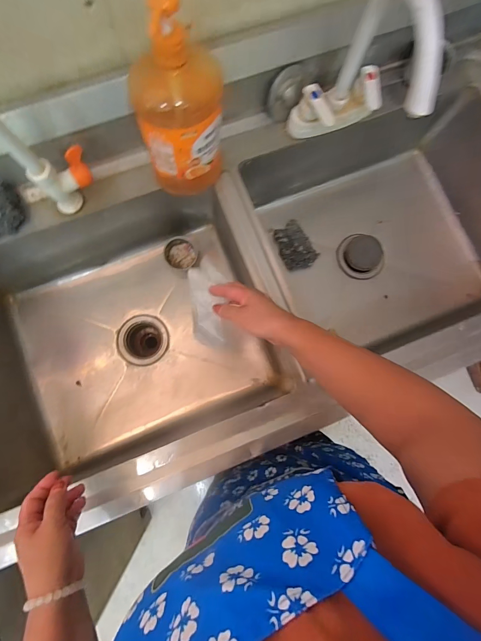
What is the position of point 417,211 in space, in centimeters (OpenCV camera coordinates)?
(43.7, -27.0, 77.1)

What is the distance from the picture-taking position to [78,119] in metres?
0.46

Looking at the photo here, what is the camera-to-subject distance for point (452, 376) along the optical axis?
1341mm

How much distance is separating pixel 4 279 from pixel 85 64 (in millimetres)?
477

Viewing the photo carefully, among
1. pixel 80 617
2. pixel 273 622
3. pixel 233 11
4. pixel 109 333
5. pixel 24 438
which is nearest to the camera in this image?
pixel 273 622

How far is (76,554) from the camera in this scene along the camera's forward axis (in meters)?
0.36

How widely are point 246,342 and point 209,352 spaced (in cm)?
8.7

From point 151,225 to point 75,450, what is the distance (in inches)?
20.08

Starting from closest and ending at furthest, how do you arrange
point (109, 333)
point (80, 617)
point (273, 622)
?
point (273, 622)
point (80, 617)
point (109, 333)

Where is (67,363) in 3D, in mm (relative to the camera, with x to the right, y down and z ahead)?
(-385, 95, 695)

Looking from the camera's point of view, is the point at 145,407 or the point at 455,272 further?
the point at 455,272

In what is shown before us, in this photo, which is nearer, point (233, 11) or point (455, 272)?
point (233, 11)

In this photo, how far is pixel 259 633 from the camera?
0.17 m

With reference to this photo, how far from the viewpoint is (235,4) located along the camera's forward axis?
0.47 meters

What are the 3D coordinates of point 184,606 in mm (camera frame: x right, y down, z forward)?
(-38, 190, 207)

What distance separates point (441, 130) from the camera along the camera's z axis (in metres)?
0.71

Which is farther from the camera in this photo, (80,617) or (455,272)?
(455,272)

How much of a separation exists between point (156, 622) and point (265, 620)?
0.306 ft

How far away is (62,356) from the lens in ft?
2.27

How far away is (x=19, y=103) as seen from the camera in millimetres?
443

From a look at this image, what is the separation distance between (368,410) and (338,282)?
0.43m

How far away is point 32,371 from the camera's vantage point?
2.205 ft

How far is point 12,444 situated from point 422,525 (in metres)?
0.64
